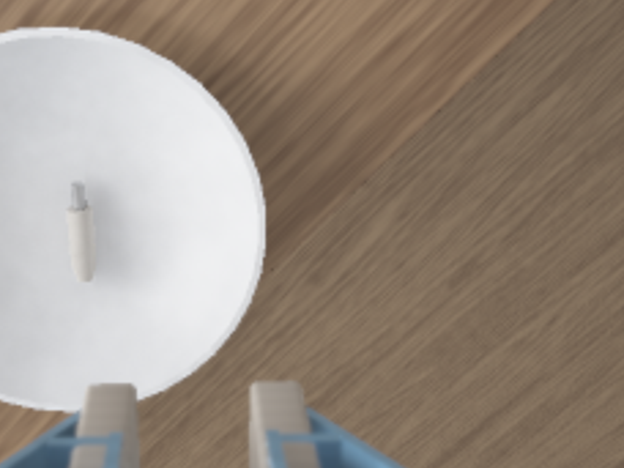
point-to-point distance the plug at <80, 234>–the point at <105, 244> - 1.7 cm.
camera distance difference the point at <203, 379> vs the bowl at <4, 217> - 73.8 cm.
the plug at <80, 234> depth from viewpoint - 35.9 cm.
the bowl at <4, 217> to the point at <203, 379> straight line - 76.1 cm.
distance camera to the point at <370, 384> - 114.3 cm.
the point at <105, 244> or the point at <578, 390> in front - The point at <105, 244>.
